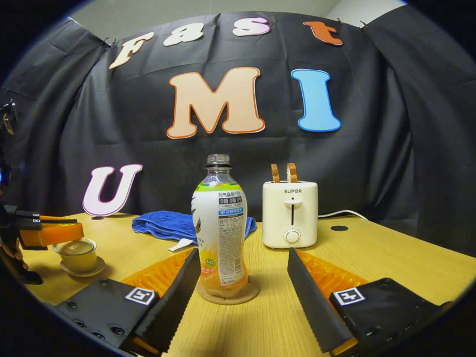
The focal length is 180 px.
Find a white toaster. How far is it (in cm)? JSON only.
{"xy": [290, 214], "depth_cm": 36.8}
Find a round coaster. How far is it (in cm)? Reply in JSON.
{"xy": [228, 296], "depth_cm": 19.3}
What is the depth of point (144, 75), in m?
0.733
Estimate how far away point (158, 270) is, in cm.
9.6
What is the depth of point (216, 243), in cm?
17.3
